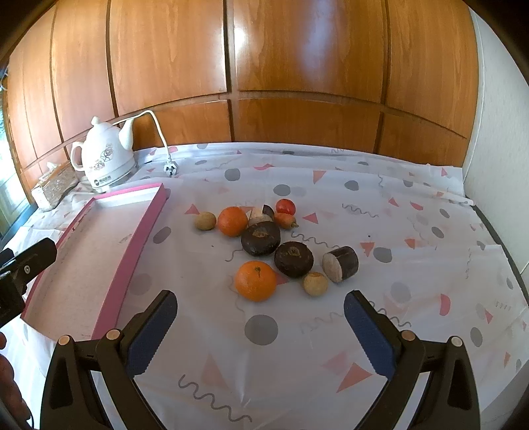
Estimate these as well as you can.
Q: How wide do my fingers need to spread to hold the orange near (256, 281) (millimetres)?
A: The orange near (256, 281): about 41 millimetres.
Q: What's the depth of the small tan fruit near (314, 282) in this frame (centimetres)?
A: Estimated at 19.2 centimetres.
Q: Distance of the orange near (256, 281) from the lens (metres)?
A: Somewhere near 0.184 metres.
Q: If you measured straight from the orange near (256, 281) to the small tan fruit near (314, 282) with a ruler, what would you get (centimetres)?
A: Looks like 5.8 centimetres.
